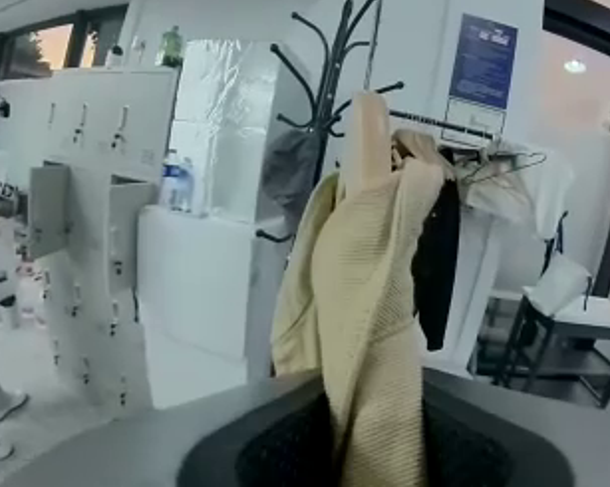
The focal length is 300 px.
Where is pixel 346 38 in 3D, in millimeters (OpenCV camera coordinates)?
(99, -568, 720)

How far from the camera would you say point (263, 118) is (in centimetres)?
102.8

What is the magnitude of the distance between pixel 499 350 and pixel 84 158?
2.69 meters

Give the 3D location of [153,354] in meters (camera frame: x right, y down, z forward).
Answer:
(-0.670, 0.488, 1.262)

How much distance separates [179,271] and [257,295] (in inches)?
11.97

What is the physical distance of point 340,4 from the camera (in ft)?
4.15

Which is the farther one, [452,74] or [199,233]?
[452,74]

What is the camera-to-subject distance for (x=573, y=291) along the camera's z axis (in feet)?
3.33

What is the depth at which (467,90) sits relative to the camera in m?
1.19

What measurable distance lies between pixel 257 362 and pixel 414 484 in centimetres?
124.7

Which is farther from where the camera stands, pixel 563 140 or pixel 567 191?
pixel 563 140

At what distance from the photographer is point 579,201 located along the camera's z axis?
144.4 cm

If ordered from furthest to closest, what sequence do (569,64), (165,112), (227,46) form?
(569,64), (165,112), (227,46)

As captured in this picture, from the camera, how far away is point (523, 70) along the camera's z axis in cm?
109.2

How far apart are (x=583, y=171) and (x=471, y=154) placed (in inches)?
45.10

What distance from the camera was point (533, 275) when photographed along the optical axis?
5.017ft

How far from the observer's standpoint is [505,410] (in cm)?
6.5

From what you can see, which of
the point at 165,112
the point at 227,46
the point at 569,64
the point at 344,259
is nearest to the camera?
the point at 344,259

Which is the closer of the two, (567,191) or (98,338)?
(567,191)

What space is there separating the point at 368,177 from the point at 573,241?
7.276 ft

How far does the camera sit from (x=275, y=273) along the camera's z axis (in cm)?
128.8

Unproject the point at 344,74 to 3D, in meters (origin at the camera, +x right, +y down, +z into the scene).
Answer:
(0.175, -0.831, 1.334)

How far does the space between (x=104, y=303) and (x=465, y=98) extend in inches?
79.95
